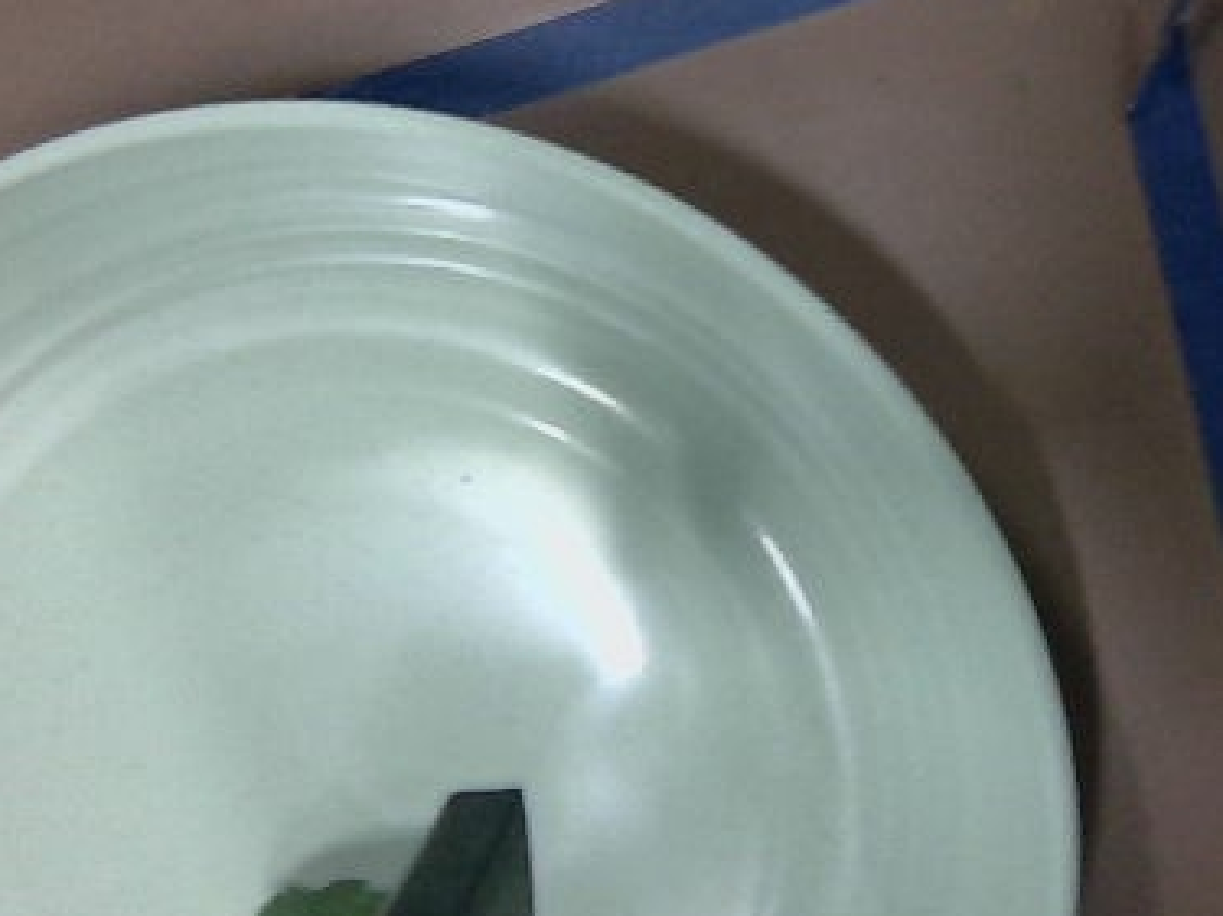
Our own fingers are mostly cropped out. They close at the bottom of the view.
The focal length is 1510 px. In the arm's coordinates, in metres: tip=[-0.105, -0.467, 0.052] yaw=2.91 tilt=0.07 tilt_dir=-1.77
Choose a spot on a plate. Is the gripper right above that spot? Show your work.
Plate: pixel (278, 471)
Spot straight below the gripper: (929, 752)
Offset right in the picture ~ -0.090 m
Offset up in the picture ~ 0.039 m
Picture right, in the arm's axes = (cos(yaw), sin(yaw)) = (cos(2.91), sin(2.91)) = (-0.973, 0.230)
Picture up, in the arm's axes = (-sin(yaw), cos(yaw)) = (-0.230, -0.973)
Move = offset right * picture right + offset up * picture up = -0.090 * (-0.973, 0.230) + 0.039 * (-0.230, -0.973) = (0.079, -0.059) m
Goal = tip + move = (-0.105, -0.467) + (0.079, -0.059) = (-0.026, -0.526) m
Length of the move = sqrt(0.079**2 + (-0.059)**2) = 0.099 m
Lined up (within 0.02 m)? 0.099 >= 0.02, so no
